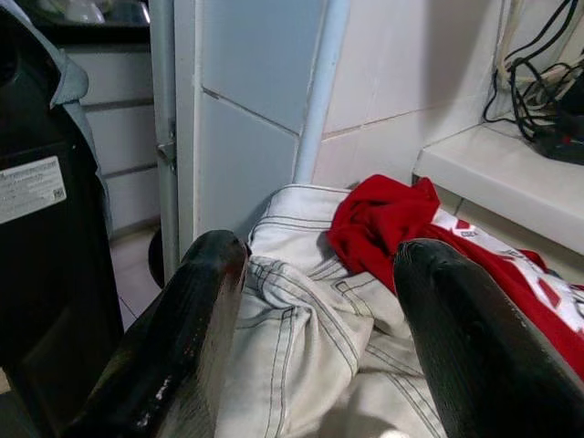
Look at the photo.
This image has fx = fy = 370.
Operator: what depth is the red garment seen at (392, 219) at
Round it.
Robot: About 30 cm
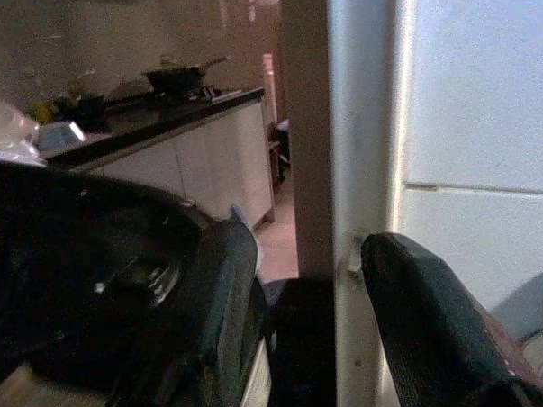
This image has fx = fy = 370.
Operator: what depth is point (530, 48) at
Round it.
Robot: About 22 cm
